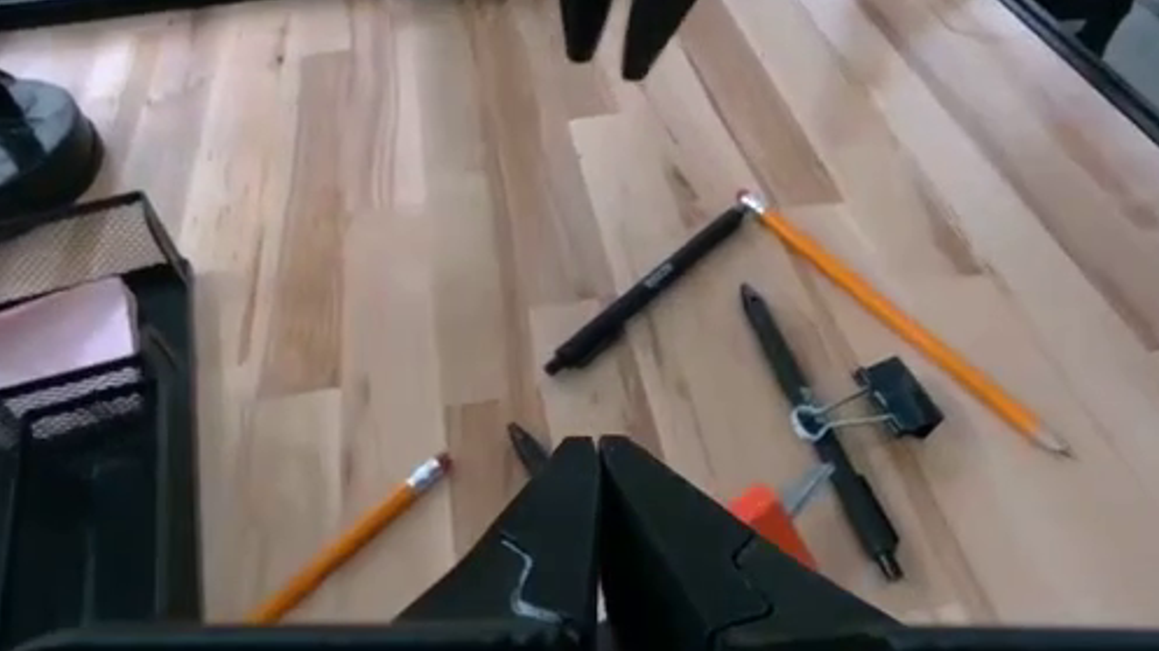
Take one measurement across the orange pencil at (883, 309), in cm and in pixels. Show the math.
Real span ≈ 18.7 cm
Endpoints: (739, 195), (1067, 454)
Span in pixels = √((1067 - 739)² + (454 - 195)²) = 418 px
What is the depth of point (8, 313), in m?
0.314
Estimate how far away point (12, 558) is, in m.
0.277
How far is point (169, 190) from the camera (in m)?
0.428
